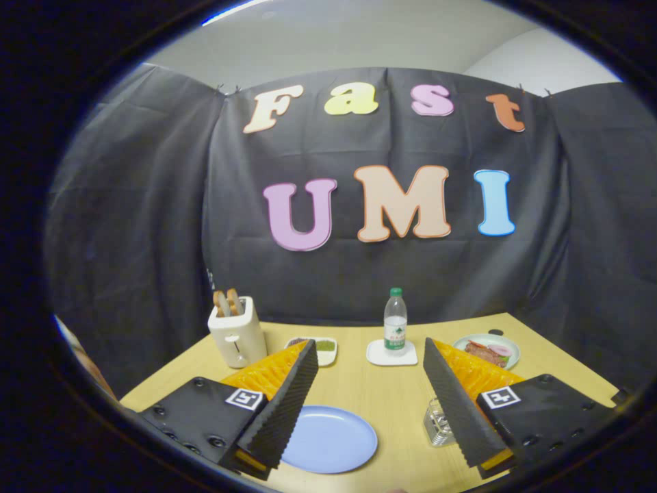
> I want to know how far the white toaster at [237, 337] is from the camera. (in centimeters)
49.2 cm
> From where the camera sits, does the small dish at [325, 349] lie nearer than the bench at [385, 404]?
no
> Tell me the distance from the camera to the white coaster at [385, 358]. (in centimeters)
51.8 cm
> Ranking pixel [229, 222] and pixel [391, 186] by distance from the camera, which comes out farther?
pixel [229, 222]
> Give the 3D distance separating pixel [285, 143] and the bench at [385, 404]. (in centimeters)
98.9 cm
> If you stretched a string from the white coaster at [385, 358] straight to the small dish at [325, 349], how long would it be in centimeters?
17.4 cm
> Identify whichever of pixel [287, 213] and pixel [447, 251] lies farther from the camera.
pixel [287, 213]
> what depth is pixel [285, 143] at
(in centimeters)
78.6 cm
